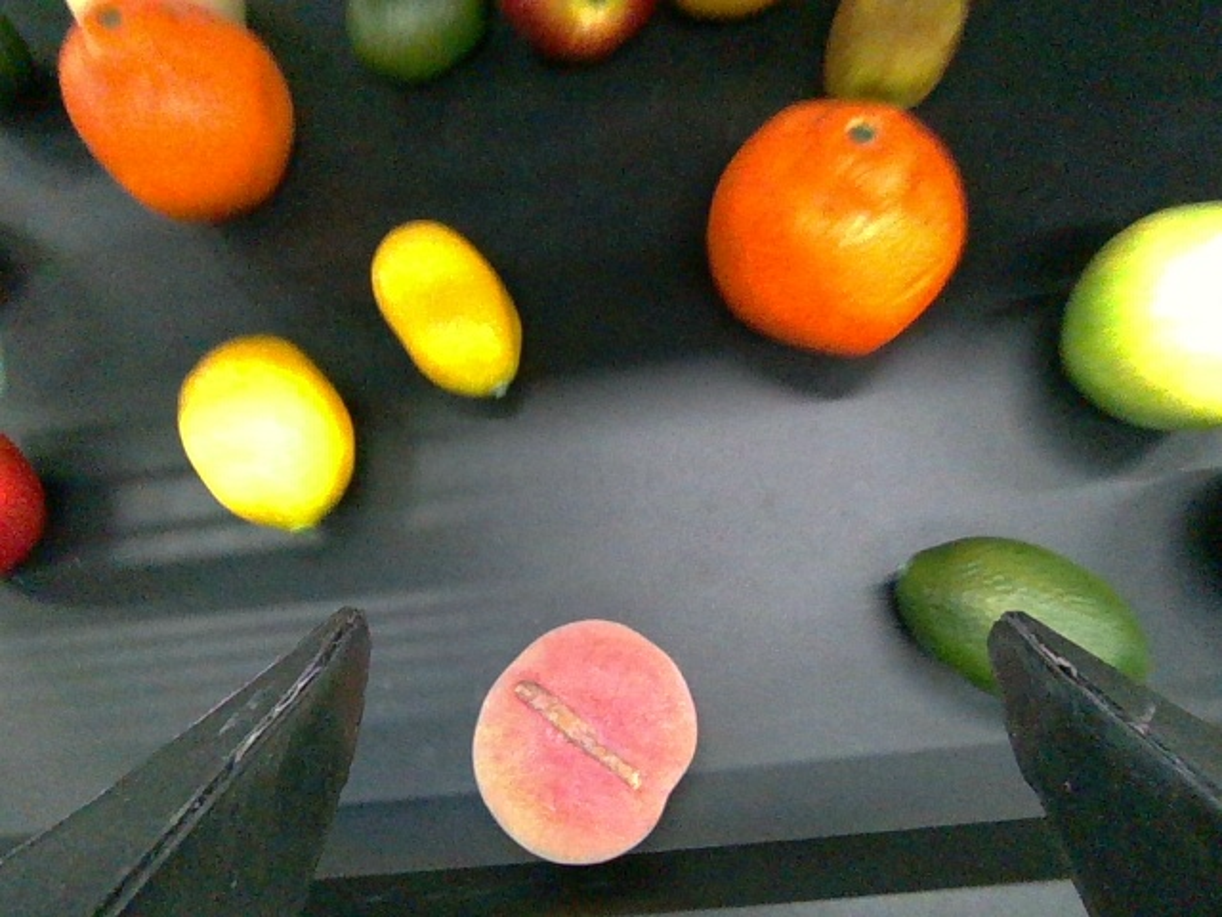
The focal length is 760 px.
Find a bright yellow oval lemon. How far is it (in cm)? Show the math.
Pixel: (264, 430)
Edge pixels: (197, 364), (337, 504)
Size in the image = sqrt((337 - 197)**2 + (504 - 364)**2) = 198 px
Actual size ~ 8.0 cm
Depth = focal length * actual size / size in the image = 760 * 8.0 / 198 = 30.7 cm
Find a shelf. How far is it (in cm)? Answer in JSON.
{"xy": [745, 518], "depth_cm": 29.9}
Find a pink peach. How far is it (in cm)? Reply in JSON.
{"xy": [583, 738], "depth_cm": 25.1}
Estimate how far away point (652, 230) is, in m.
0.34
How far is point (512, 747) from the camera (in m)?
0.25
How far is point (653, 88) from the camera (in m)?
0.36
